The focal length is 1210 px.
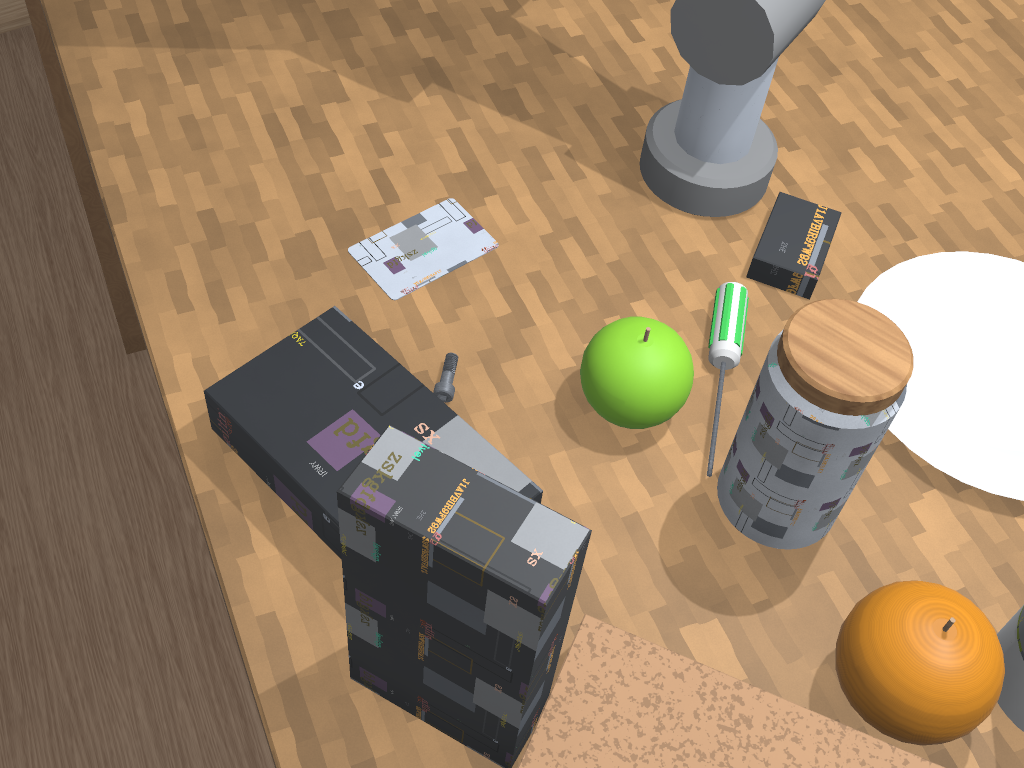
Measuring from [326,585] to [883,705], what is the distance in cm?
28.8

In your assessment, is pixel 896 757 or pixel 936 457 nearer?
pixel 896 757

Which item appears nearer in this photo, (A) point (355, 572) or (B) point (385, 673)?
(A) point (355, 572)

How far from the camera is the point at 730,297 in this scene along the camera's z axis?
2.502 ft

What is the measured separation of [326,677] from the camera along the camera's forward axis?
24.18 inches

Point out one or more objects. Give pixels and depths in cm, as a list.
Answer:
- jar (813, 421): 58.1 cm
- screwdriver (726, 342): 74.1 cm

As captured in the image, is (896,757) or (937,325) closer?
(896,757)

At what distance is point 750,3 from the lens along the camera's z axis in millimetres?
699

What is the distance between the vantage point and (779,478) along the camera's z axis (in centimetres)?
62.5

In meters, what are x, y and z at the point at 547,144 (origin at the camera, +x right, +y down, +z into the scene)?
(0.025, -0.171, 0.865)

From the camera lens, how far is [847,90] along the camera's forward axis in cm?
92.7

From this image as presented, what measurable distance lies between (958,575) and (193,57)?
633mm

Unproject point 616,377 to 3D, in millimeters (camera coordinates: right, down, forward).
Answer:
(59, -4, 679)

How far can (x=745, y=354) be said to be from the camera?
76.3 centimetres

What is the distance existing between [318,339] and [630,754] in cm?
28.9

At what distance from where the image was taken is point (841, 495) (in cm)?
63.6

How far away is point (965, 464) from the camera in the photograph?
0.710 metres

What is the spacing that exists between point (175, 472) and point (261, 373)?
83.3 cm
